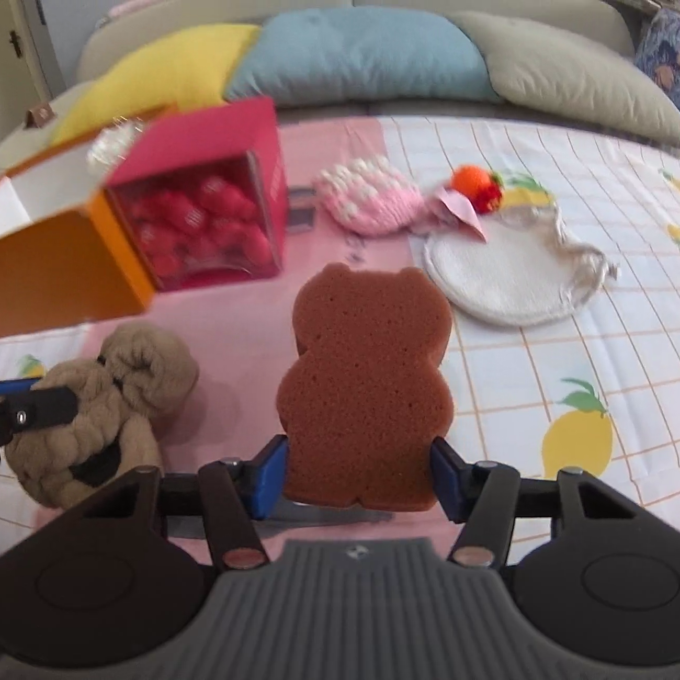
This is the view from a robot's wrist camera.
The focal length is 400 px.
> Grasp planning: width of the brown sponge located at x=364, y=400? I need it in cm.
6.2 cm
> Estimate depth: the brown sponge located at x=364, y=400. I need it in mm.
140 mm
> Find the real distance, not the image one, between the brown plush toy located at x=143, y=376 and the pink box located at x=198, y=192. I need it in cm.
13.9 cm
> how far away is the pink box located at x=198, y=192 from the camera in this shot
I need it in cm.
24.6 cm
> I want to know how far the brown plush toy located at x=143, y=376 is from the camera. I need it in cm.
18.9 cm
